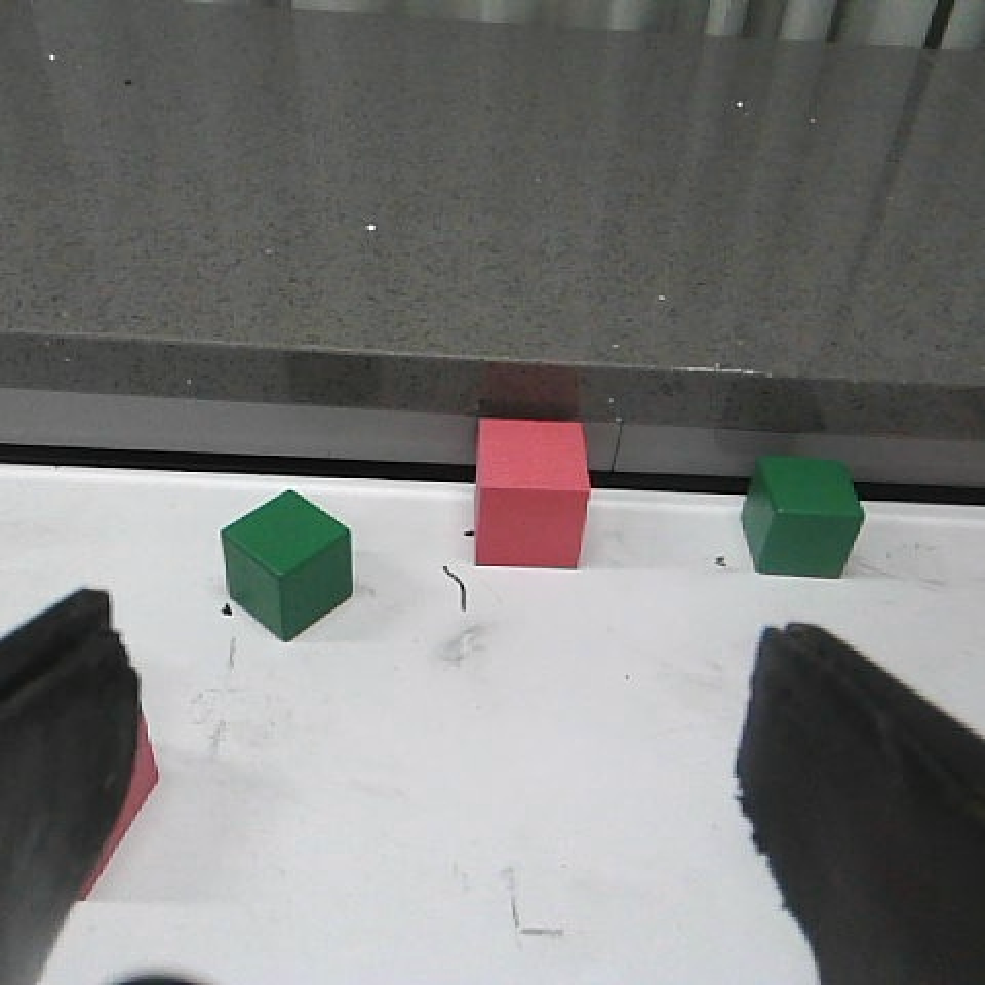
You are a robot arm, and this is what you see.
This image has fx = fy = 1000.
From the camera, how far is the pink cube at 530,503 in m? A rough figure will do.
0.54
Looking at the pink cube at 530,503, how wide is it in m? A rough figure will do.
0.06
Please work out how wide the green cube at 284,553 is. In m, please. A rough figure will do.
0.07
